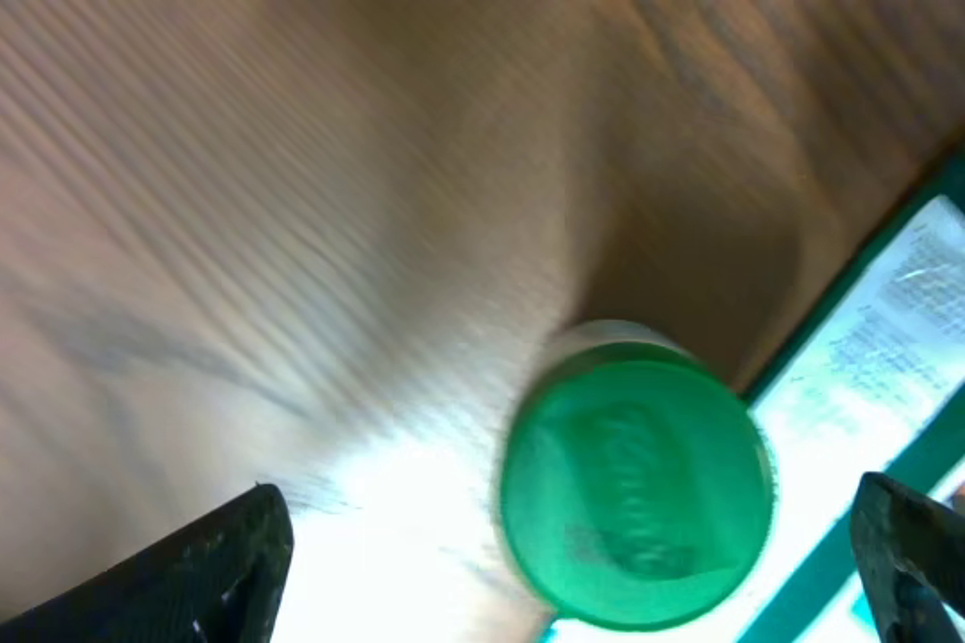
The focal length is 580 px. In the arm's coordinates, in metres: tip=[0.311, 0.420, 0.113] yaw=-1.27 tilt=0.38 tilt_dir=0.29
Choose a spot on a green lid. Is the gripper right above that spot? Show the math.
Green lid: pixel (638, 488)
Where the gripper would land: (559, 458)
Offset right in the image: about 0.019 m
Offset up in the image: about -0.007 m
Image right, in the arm's axes = (cos(yaw), sin(yaw)) = (cos(-1.27), sin(-1.27)) = (0.296, -0.955)
Image up, in the arm's axes = (-sin(yaw), cos(yaw)) = (0.955, 0.296)
Move = offset right * image right + offset up * image up = 0.019 * (0.296, -0.955) + (-0.007) * (0.955, 0.296) = (-0.001, -0.020) m
Target = tip + move = (0.311, 0.420) + (-0.001, -0.020) = (0.310, 0.400) m
Length of the move = sqrt((-0.001)^2 + (-0.020)^2) = 0.02002 m
Lined up (within 0.02 m)? 0.02002 >= 0.02, so no
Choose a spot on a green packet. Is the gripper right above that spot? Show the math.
Green packet: pixel (931, 384)
Where the gripper would land: (559, 458)
Offset right in the image: about 0.129 m
Offset up in the image: about 0.007 m
Image right, in the arm's axes = (cos(yaw), sin(yaw)) = (cos(-1.27), sin(-1.27)) = (0.296, -0.955)
Image up, in the arm's axes = (-sin(yaw), cos(yaw)) = (0.955, 0.296)
Move = offset right * image right + offset up * image up = 0.129 * (0.296, -0.955) + 0.007 * (0.955, 0.296) = (0.045, -0.121) m
Target = tip + move = (0.311, 0.420) + (0.045, -0.121) = (0.356, 0.299) m
Length of the move = sqrt(0.045^2 + (-0.121)^2) = 0.129 m
Lined up (within 0.02 m)? 0.129 >= 0.02, so no
